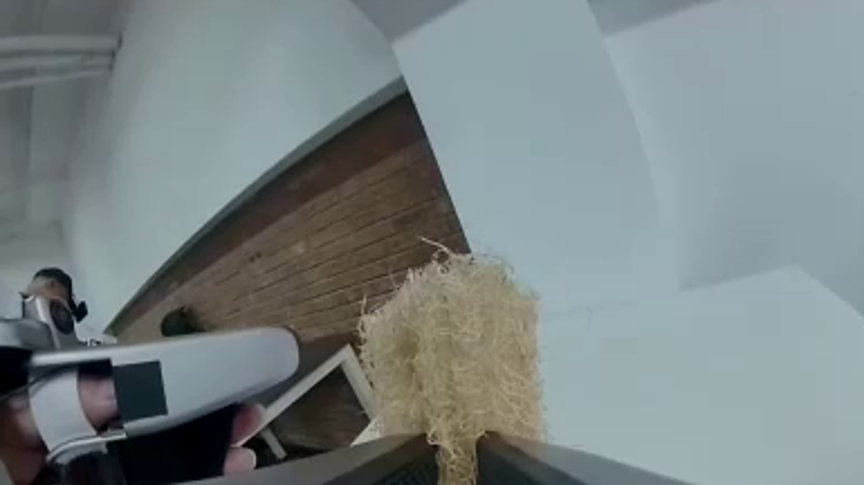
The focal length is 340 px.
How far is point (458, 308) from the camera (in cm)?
11.0
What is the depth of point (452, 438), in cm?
10.4
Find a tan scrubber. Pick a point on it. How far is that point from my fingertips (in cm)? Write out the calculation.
Where the fingertips would meet: at (441, 423), depth ≈ 10.7 cm
Tan scrubber: at (449, 346), depth ≈ 10.8 cm
Forward = object depth - fingertip depth = 10.8 - 10.7 = 0.1 cm
Right of the fingertips ≈ 0.3 cm
Down from the fingertips ≈ -2.6 cm
Straight-line distance = √(forward² + right² + down²) = √(0.1² + 0.3² + (-2.6)²) = 2.6 cm
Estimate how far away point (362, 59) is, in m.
0.762
